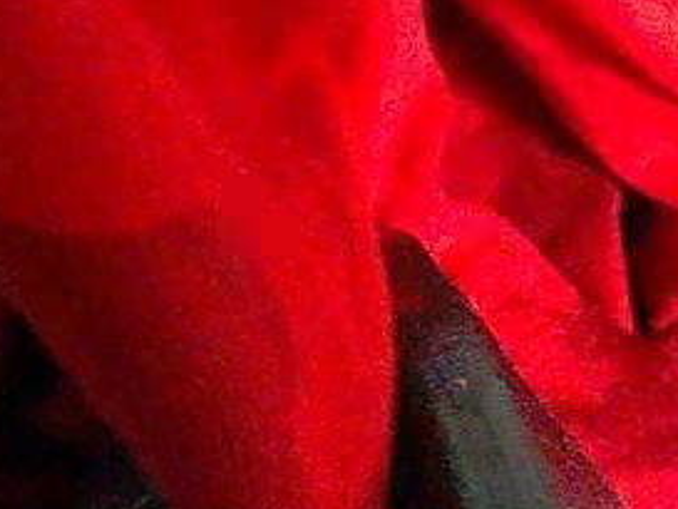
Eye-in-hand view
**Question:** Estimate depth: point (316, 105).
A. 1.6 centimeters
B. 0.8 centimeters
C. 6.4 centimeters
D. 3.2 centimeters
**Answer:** C

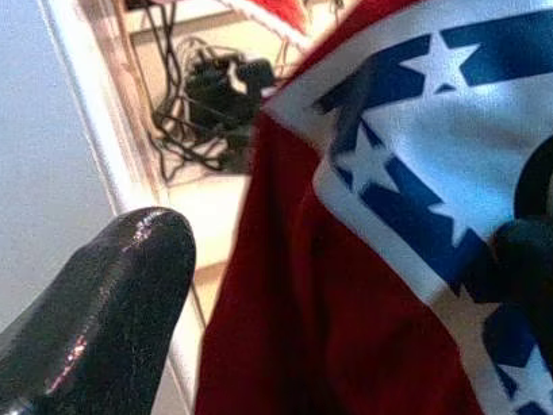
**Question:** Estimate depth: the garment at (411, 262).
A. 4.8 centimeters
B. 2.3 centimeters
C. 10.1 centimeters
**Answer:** C

